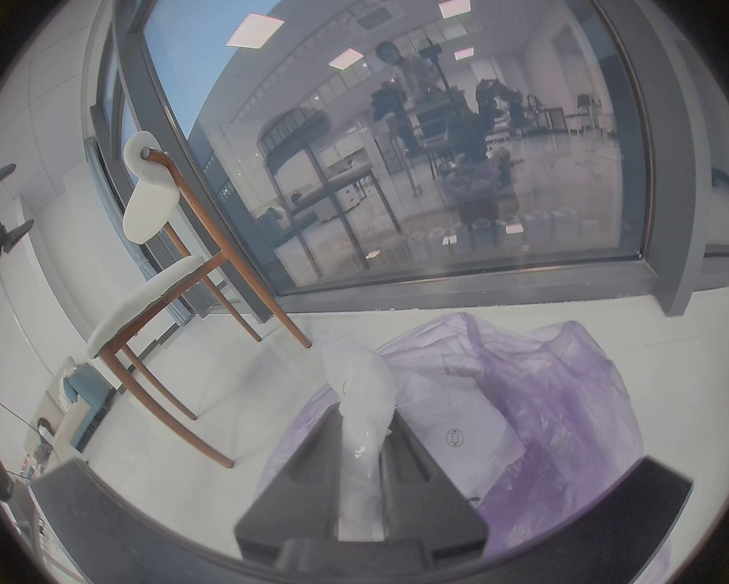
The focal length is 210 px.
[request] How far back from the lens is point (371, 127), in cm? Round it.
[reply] I'd estimate 42cm.
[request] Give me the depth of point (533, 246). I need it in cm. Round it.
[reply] About 44cm from the camera.
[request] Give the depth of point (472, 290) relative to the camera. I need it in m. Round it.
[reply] That's 0.51m.
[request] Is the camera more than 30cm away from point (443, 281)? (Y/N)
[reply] Y.
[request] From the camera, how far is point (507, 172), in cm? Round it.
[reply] Depth: 37cm.
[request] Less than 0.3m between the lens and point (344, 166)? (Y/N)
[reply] N.
